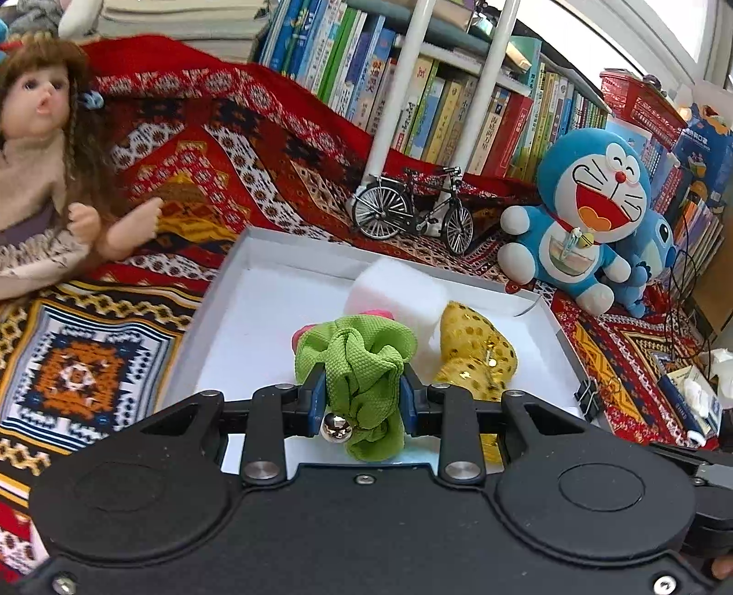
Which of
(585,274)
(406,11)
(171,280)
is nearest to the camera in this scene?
(171,280)

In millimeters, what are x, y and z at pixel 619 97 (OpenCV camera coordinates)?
(507, -381, 455)

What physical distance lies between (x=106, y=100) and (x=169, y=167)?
110 mm

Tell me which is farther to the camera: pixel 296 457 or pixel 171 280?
pixel 171 280

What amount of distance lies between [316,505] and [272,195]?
14.37 inches

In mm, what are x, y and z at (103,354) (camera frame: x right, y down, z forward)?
(-165, 42, 168)

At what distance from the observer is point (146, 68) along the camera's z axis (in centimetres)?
22.8

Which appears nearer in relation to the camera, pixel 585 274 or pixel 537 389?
pixel 537 389

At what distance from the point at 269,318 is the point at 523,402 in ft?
0.629

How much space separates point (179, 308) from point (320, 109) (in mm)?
260

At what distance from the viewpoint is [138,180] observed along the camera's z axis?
0.951 feet

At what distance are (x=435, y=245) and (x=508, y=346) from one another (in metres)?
0.221

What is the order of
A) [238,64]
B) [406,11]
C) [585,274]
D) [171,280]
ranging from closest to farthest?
1. [171,280]
2. [238,64]
3. [406,11]
4. [585,274]

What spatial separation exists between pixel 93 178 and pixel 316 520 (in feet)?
0.876

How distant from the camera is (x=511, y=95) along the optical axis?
390 mm

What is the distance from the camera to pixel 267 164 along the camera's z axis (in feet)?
1.173

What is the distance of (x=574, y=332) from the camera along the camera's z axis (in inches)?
14.26

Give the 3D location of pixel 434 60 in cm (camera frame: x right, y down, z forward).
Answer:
(8.8, -28.7, 35.4)

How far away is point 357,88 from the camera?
13.98 inches

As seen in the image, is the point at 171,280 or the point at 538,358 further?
the point at 538,358

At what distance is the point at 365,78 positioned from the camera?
35.0cm

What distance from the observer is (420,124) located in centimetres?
41.3

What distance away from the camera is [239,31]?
0.247 m
